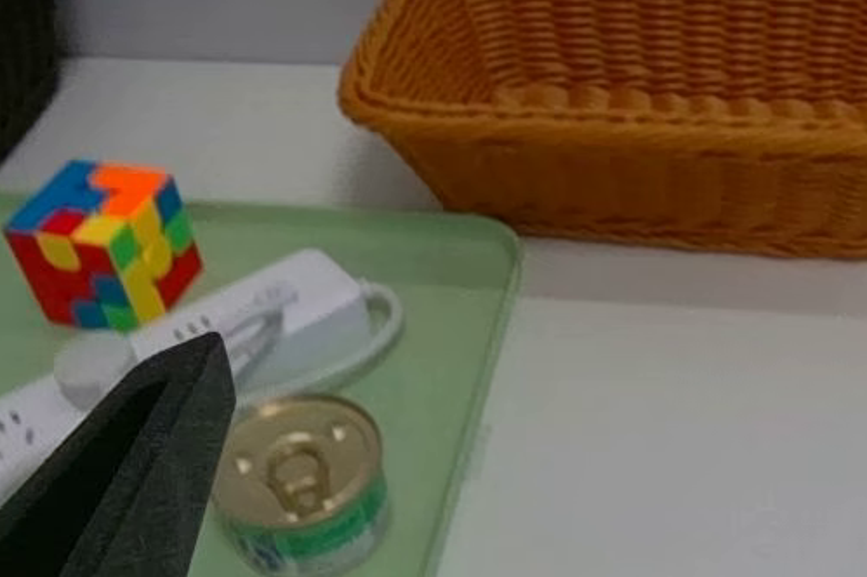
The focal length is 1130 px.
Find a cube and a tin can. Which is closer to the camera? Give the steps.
Cube: pixel (103, 242), depth ≈ 47.4 cm
Tin can: pixel (303, 456), depth ≈ 42.1 cm
Comparison: 42.1 < 47.4
Closer: tin can
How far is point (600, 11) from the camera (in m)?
0.62
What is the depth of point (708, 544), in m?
0.43
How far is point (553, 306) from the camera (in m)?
0.53
